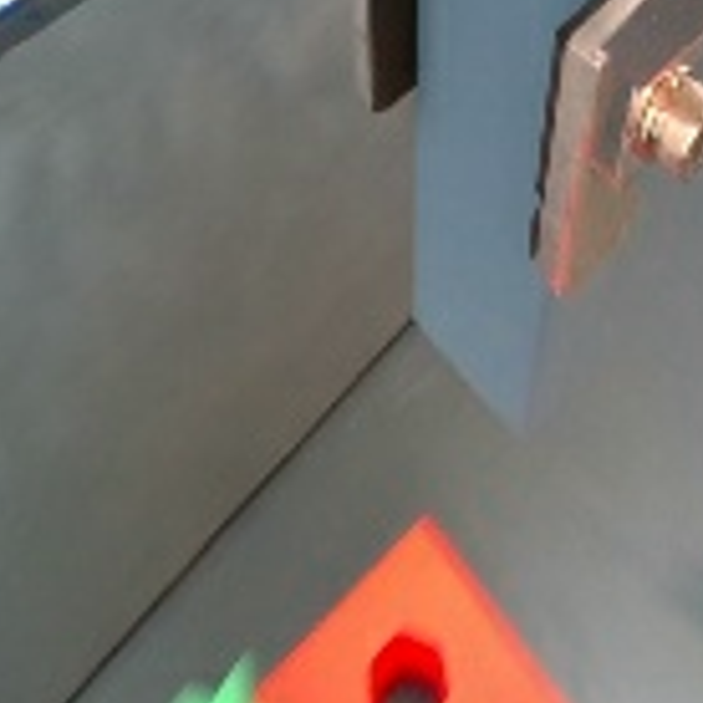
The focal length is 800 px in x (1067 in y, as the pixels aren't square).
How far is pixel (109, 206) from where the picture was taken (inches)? 16.2 inches
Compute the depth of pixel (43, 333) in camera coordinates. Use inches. 15.7 inches
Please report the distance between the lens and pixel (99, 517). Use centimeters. 41.4 centimeters
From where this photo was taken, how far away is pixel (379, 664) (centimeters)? 36.9 centimeters
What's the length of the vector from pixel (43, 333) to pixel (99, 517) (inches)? 2.9 inches
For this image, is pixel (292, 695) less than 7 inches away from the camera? no
